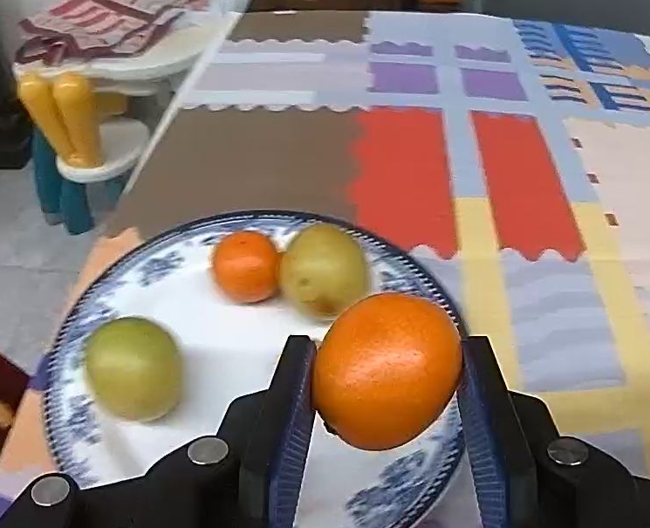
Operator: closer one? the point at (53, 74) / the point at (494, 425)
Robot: point at (494, 425)
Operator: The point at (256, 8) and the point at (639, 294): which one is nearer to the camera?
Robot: point at (639, 294)
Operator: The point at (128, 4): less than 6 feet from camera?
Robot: yes
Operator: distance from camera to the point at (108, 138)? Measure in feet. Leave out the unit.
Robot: 4.1
